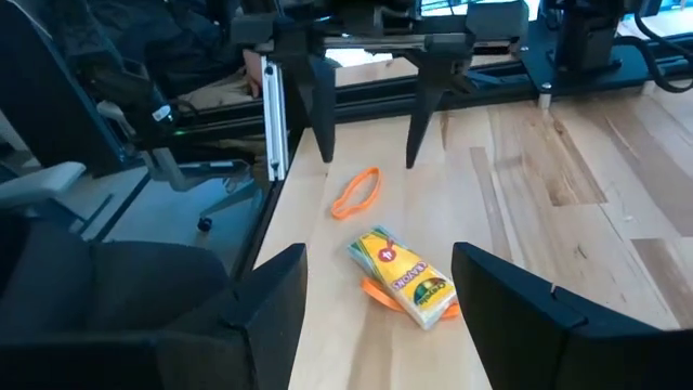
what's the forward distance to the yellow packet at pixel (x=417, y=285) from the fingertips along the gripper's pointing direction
125 millimetres.
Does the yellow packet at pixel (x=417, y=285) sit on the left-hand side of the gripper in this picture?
No.
